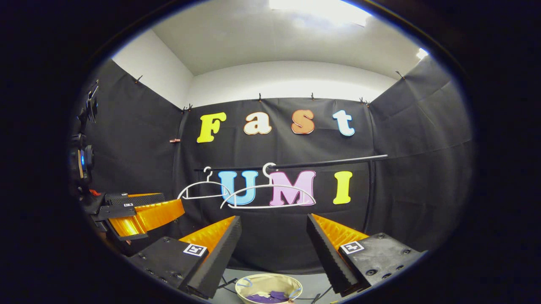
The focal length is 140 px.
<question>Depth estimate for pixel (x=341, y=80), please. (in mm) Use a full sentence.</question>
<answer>The distance between the lens and pixel (x=341, y=80) is 1478 mm.</answer>
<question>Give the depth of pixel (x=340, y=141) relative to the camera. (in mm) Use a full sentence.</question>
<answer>The z-distance from the camera to pixel (x=340, y=141) is 1061 mm.</answer>
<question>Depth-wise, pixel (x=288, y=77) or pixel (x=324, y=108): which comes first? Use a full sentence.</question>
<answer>In the comparison between pixel (x=288, y=77) and pixel (x=324, y=108), the closer to the camera is pixel (x=324, y=108).</answer>
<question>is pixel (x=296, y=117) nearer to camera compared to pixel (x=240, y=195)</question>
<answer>nope</answer>
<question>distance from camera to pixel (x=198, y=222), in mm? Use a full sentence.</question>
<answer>The distance between the lens and pixel (x=198, y=222) is 919 mm.</answer>
